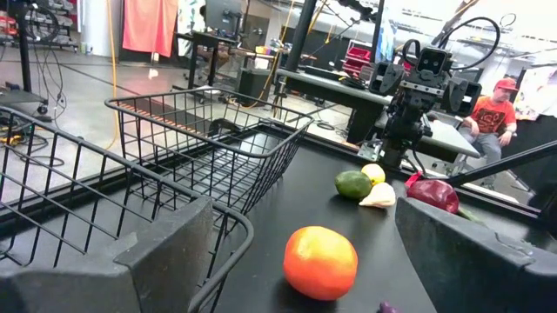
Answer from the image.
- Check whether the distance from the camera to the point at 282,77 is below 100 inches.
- Yes.
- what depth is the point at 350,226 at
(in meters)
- Roughly 0.43 meters.
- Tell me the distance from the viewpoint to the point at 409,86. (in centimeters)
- Roughly 53 centimeters.
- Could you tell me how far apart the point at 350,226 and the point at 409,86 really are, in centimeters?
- Roughly 30 centimeters.
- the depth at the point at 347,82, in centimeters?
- Roughly 116 centimeters.
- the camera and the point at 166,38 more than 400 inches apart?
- No.
